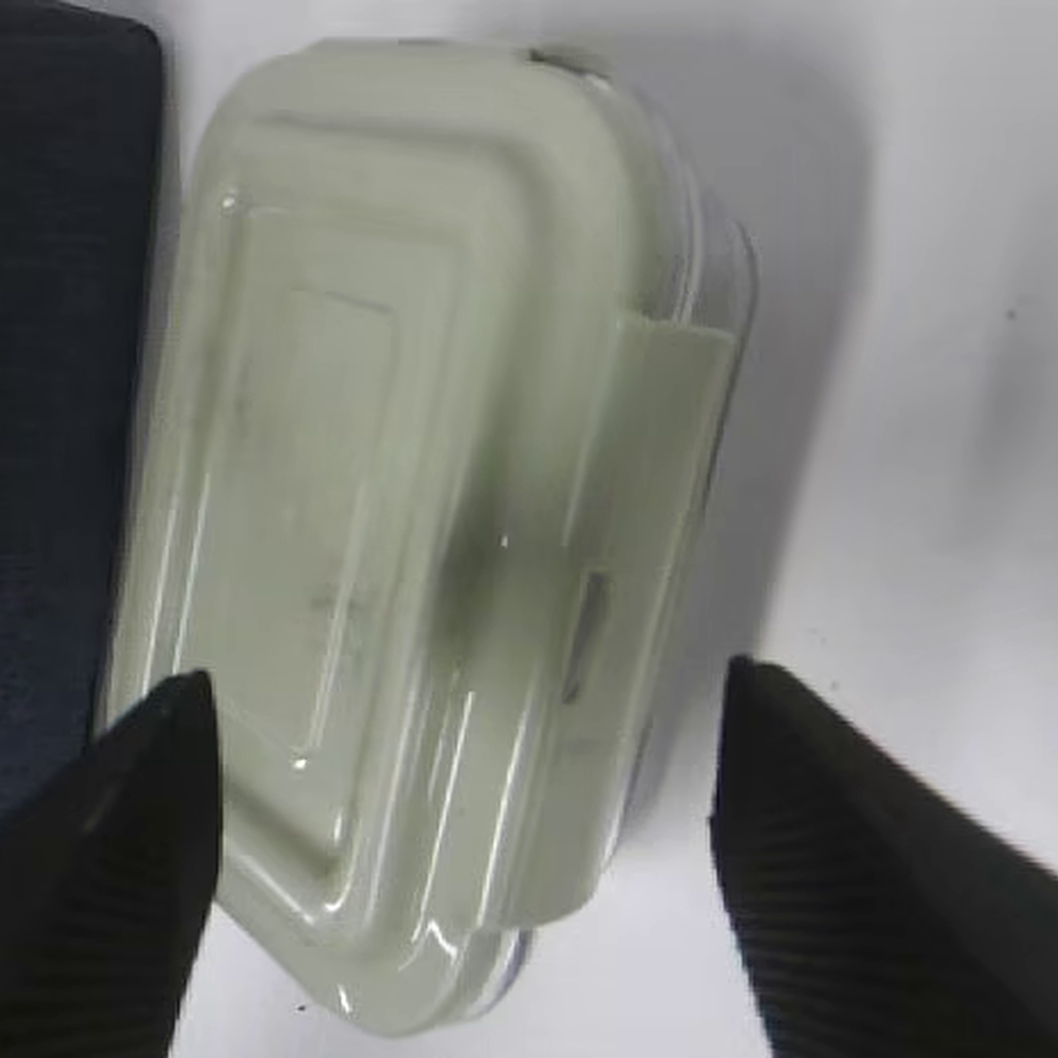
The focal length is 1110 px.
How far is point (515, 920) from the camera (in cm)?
17.0
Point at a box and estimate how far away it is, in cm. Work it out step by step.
Position in the image: (403, 501)
Opposite edges: (296, 980), (520, 49)
Size in pixels = √((520 - 296)² + (980 - 49)²) = 958 px
Real size ≈ 15.1 cm
Depth = focal length × real size / size in pixels = 1110 × 15.1 / 958 = 17.5 cm
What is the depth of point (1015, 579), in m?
0.16
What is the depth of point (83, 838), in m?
0.08
